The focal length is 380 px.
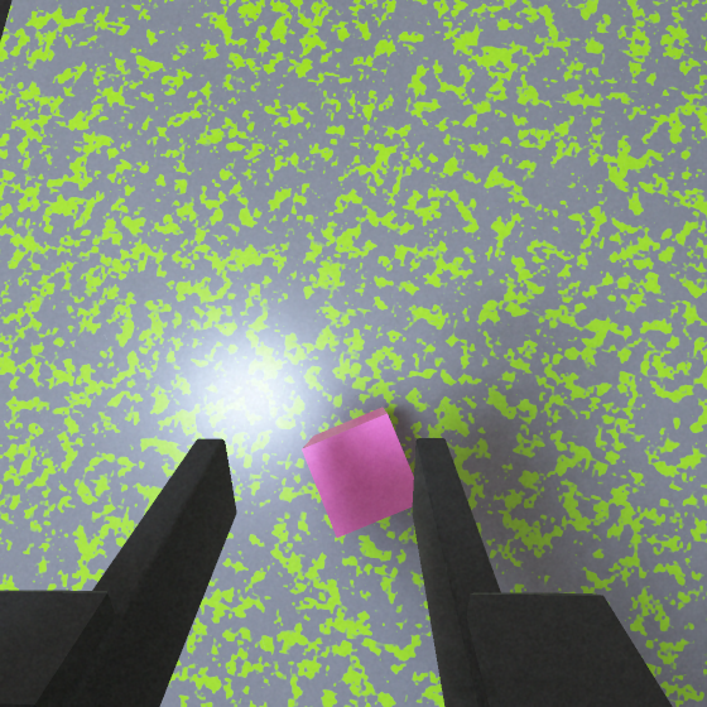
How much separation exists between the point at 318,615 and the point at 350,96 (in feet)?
0.91

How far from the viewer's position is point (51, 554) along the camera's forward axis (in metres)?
0.20

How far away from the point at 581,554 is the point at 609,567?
0.01 m

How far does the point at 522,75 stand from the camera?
0.21m

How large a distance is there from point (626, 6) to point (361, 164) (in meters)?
0.17

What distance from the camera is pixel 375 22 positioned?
0.21m

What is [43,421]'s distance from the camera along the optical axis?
0.20 m

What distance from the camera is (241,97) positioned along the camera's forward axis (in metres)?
0.21

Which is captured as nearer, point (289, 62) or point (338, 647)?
point (338, 647)

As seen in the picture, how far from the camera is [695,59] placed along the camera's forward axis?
20.7cm

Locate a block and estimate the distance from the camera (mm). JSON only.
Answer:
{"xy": [360, 471], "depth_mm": 157}

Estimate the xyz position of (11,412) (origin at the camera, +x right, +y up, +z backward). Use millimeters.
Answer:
(-183, -31, -202)

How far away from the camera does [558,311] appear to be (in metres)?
0.20

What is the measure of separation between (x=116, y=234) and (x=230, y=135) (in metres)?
0.08

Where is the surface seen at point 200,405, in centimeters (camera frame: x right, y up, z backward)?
(-8.1, -2.8, -20.0)

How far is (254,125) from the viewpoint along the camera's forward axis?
0.690 feet
